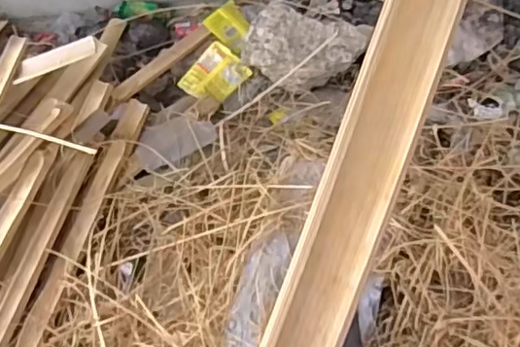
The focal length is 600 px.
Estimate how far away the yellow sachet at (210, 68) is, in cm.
119.8
